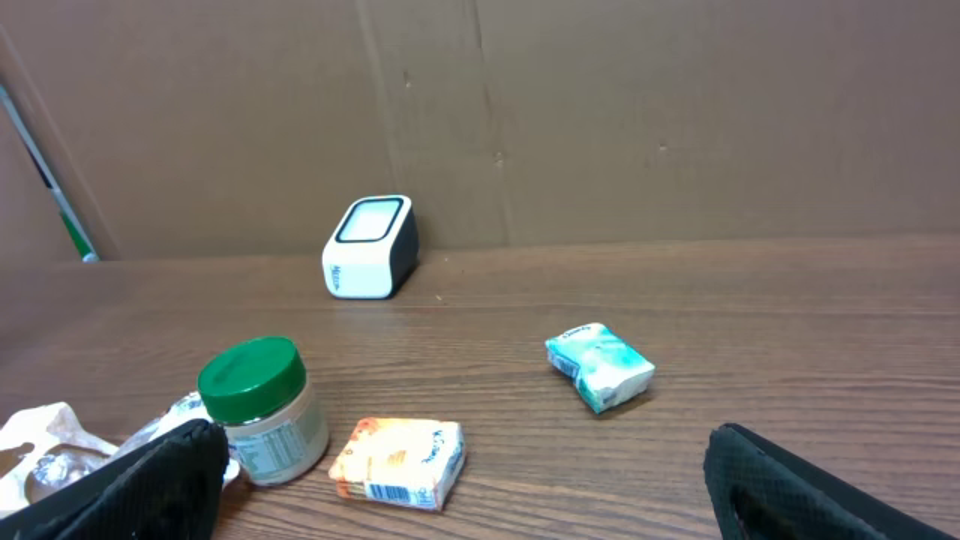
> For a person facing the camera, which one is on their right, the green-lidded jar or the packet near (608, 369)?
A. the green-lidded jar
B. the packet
A.
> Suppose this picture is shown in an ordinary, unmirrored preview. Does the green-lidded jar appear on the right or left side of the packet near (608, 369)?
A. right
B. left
B.
